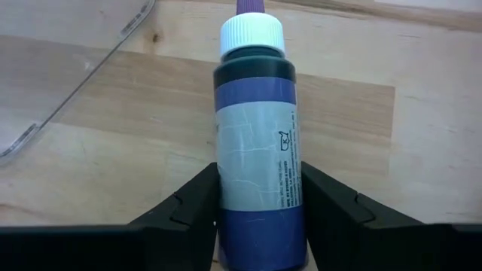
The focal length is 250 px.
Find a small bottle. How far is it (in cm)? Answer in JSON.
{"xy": [257, 143], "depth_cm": 8.6}
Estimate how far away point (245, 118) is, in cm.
8.8
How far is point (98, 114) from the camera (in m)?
0.14
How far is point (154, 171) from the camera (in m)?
0.13
